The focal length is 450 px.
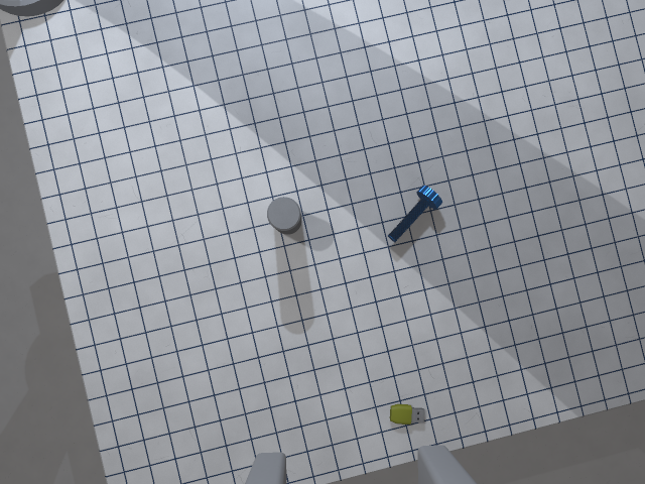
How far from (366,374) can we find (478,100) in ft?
0.91

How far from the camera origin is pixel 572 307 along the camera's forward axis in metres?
0.42

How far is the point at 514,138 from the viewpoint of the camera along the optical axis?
426 mm

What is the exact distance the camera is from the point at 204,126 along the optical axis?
16.41 inches

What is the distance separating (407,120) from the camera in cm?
42.3

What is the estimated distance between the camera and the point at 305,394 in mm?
413

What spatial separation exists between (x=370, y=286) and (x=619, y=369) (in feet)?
0.81

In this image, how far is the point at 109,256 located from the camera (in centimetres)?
41.1

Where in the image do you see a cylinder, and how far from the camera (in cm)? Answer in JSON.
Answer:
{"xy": [284, 215], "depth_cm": 34.9}

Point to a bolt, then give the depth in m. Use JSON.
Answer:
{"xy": [416, 211], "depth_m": 0.406}

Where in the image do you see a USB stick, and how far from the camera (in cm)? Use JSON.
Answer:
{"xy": [406, 414], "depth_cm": 40.8}

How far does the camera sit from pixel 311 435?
16.24 inches

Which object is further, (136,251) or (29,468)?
(29,468)

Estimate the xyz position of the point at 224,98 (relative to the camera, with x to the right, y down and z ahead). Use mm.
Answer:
(-90, -132, 418)

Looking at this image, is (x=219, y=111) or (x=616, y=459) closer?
(x=219, y=111)

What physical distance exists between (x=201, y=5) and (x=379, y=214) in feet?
0.83

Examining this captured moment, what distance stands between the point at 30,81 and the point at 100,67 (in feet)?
0.21

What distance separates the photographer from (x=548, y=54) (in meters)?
0.43

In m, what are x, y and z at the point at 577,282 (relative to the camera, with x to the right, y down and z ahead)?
(0.239, 0.038, 0.425)

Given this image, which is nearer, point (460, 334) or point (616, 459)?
point (460, 334)
